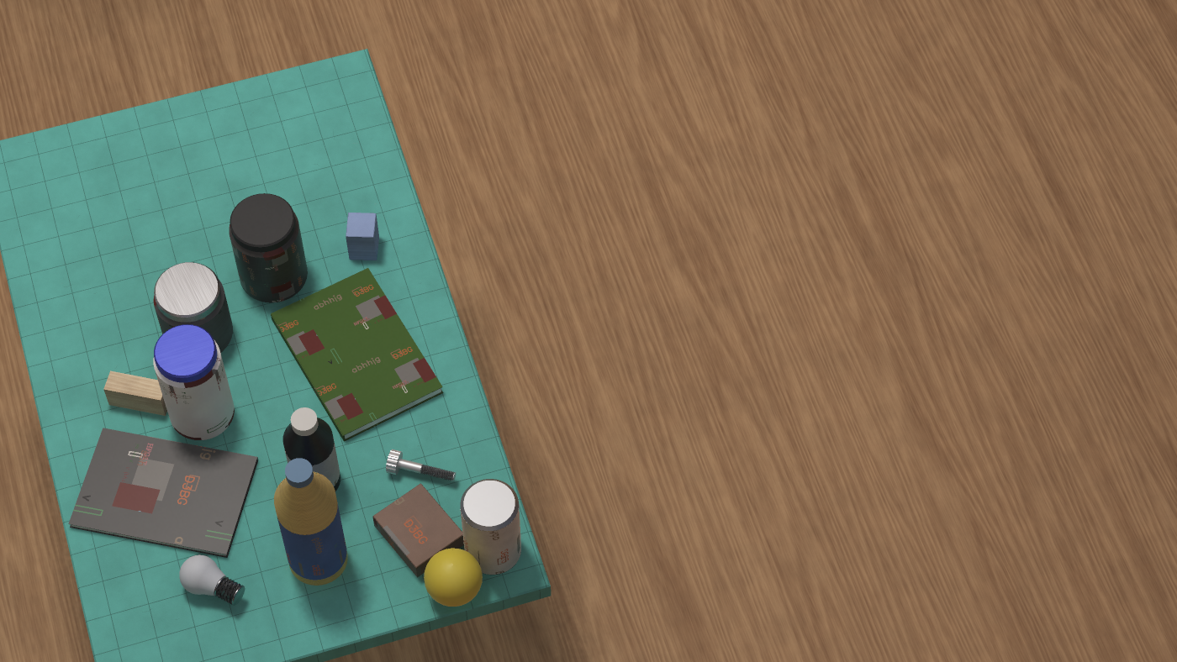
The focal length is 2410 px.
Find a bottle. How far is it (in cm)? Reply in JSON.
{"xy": [310, 524], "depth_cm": 266.2}
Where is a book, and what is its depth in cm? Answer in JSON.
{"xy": [164, 492], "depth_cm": 284.5}
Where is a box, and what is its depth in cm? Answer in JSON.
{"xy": [418, 528], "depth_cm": 280.0}
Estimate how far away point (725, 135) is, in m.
3.92
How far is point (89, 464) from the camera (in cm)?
286.4
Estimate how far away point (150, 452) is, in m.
2.87
